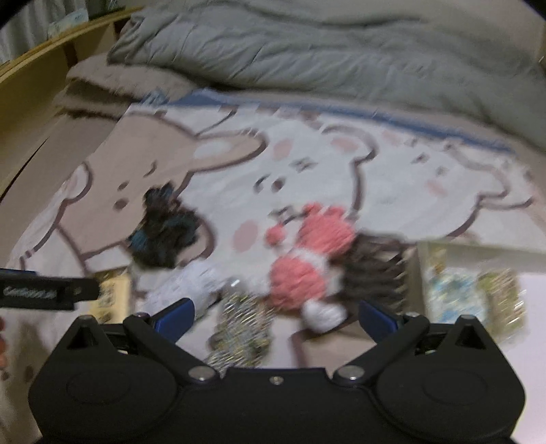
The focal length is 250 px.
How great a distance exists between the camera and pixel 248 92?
0.574 metres

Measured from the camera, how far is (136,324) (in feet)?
0.249

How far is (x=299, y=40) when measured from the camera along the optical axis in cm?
53.6

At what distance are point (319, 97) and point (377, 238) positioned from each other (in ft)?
1.530

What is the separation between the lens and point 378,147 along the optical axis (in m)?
0.393

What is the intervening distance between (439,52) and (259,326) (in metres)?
0.946

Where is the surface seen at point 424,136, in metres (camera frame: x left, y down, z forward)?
(-0.300, -0.209, 0.432)

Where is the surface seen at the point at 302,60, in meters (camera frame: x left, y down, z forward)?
(-0.059, -0.445, 0.525)

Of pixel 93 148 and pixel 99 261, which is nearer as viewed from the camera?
pixel 99 261

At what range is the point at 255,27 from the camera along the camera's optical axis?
0.551 m

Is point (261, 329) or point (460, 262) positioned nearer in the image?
point (261, 329)

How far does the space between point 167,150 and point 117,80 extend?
0.336 m

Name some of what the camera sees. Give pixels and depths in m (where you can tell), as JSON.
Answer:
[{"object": "braided gold-and-white cord", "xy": [242, 324]}, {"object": "grey duvet", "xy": [324, 51], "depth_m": 0.530}, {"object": "white box", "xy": [478, 249], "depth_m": 0.225}, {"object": "blue floral pouch", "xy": [447, 294], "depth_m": 0.201}, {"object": "pink toy", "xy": [307, 260], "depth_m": 0.220}, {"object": "wooden ledge", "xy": [51, 44]}]

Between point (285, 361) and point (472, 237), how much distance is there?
0.982 ft

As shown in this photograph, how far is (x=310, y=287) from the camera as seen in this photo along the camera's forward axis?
0.209 meters

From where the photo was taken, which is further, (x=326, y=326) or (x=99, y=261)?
(x=99, y=261)

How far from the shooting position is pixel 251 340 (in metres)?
0.195

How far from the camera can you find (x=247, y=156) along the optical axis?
1.246 feet
